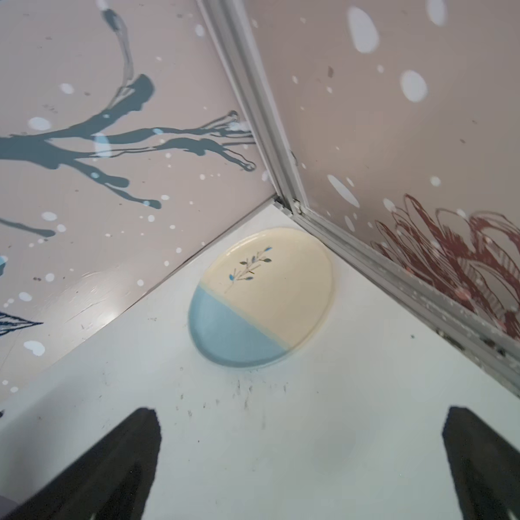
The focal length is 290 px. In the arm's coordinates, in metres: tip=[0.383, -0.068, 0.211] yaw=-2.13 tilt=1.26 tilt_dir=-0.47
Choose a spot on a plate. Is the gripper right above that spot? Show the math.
Plate: pixel (262, 293)
Where the gripper would land: (365, 511)
Offset right in the image ≈ -0.105 m
Offset up in the image ≈ 0.213 m
Image right, in the arm's axes = (cos(yaw), sin(yaw)) = (cos(-2.13), sin(-2.13)) = (-0.531, -0.848)
Image up, in the arm's axes = (-sin(yaw), cos(yaw)) = (0.848, -0.531)
Move = offset right · image right + offset up · image up = -0.105 · (-0.531, -0.848) + 0.213 · (0.848, -0.531) = (0.236, -0.024) m
Goal = tip + move = (0.383, -0.068) + (0.236, -0.024) = (0.619, -0.092) m
Length of the move = √(0.236² + (-0.024)²) = 0.237 m
Lined up (within 0.02 m)? 0.237 ≥ 0.02, so no
